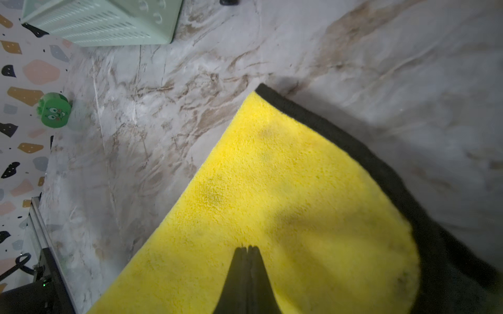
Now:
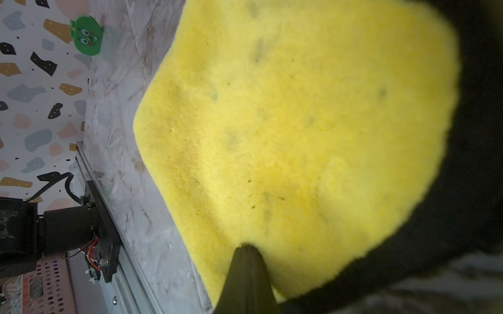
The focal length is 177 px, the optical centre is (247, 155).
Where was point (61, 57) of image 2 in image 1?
[23, 120]
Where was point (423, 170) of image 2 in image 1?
out of view
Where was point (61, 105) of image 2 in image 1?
[18, 164]
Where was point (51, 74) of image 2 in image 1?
[10, 135]
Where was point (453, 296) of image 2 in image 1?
out of view
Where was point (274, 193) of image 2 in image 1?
out of view
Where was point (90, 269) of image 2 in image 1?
out of view
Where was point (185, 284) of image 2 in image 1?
out of view
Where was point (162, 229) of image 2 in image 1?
out of view
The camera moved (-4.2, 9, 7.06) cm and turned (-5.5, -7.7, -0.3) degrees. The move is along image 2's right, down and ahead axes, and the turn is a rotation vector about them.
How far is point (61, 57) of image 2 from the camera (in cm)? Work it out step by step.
In image 1: (23, 120)
Lens distortion: small, but non-square pixels can throw off triangulation
Depth by eye: about 42.4 cm
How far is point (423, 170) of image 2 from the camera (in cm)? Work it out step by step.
In image 1: out of view, so can't triangulate
Depth by eye: about 5.1 cm
